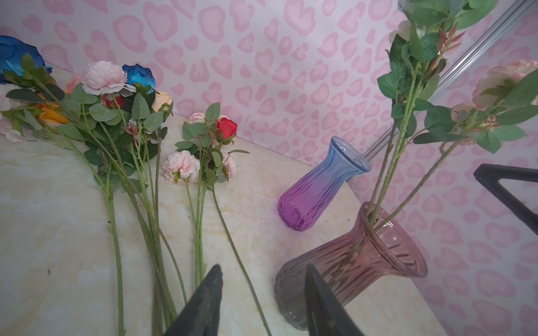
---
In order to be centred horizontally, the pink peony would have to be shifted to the right.
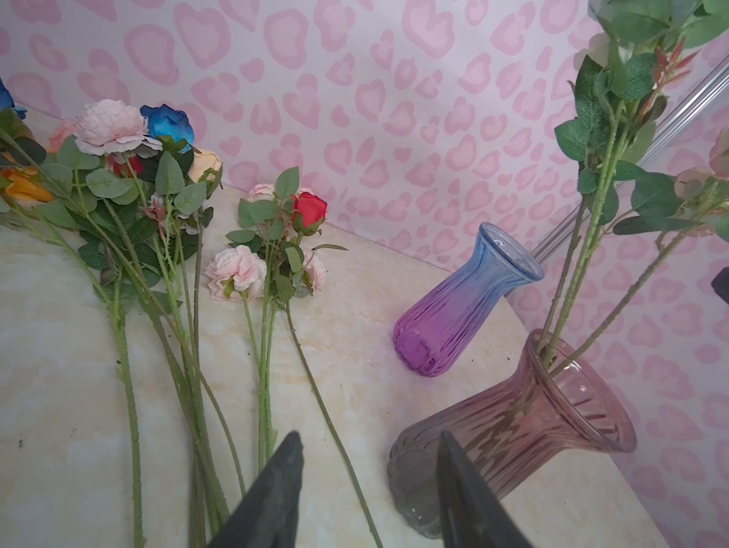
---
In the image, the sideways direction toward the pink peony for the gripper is left.
